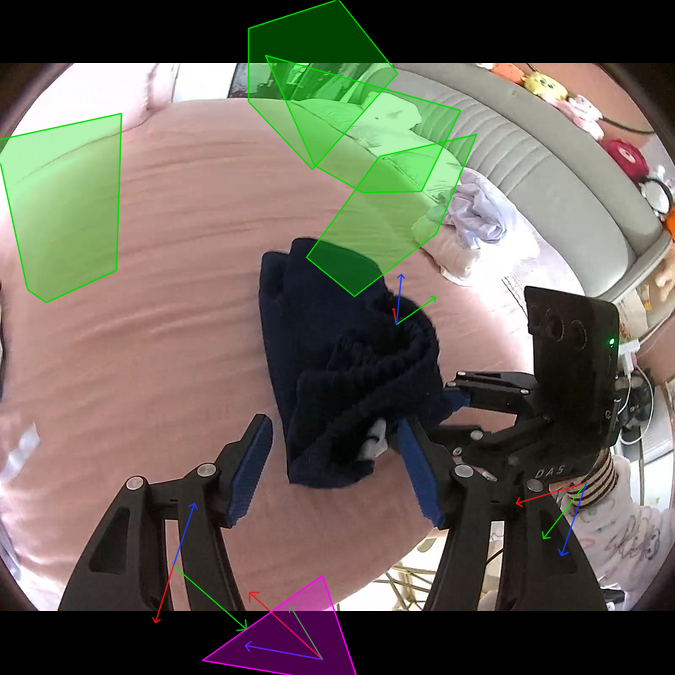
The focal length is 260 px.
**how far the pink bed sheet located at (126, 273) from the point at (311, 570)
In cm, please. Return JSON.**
{"estimate_cm": 28.4}

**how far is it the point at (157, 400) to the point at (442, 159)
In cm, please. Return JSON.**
{"estimate_cm": 86.7}

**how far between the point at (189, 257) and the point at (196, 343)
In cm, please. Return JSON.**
{"estimate_cm": 9.2}

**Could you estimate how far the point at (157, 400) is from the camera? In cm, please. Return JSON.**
{"estimate_cm": 14.6}

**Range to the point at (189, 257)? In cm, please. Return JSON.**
{"estimate_cm": 20.5}

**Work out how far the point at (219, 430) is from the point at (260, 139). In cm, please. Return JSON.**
{"estimate_cm": 51.0}

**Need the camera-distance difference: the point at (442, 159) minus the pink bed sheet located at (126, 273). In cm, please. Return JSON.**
{"estimate_cm": 40.6}

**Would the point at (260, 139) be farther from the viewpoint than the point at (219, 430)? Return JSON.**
{"estimate": true}

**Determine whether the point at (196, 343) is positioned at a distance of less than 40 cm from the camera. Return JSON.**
{"estimate": true}

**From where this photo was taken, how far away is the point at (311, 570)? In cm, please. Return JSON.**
{"estimate_cm": 13.1}

